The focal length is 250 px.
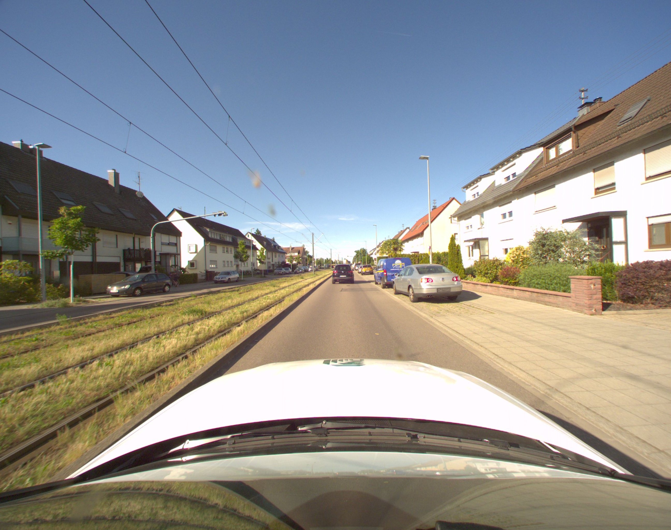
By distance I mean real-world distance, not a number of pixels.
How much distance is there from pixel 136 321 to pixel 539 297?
12.5 metres

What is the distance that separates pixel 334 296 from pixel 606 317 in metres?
8.97

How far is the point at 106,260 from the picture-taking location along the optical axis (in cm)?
2413

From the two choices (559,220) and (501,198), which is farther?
(501,198)

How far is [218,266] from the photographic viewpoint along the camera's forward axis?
45337 mm

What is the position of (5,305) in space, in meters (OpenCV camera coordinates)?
(-16.62, 2.07, 12.47)

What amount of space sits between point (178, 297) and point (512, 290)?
16.6 meters

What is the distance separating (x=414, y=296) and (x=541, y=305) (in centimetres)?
384

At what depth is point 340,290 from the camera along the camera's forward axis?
15.2 meters

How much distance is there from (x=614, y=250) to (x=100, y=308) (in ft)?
73.7

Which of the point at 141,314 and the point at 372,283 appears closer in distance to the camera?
the point at 141,314

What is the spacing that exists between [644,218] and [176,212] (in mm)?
50009

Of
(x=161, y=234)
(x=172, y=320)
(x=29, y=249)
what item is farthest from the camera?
(x=161, y=234)

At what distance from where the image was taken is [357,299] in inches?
445

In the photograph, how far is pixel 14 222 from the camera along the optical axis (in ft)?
57.4

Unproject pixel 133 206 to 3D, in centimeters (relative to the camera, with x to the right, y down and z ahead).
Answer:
(-2510, -689, 3048)

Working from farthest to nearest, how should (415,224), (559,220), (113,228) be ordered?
(415,224) → (113,228) → (559,220)

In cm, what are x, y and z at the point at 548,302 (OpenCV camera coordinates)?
(643, 119, 775)

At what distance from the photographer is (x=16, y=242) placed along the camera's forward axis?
16.9 m

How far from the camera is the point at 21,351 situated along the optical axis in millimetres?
4584

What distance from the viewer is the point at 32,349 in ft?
16.4

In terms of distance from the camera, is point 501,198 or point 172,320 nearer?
point 172,320

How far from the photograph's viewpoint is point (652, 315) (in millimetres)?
6123
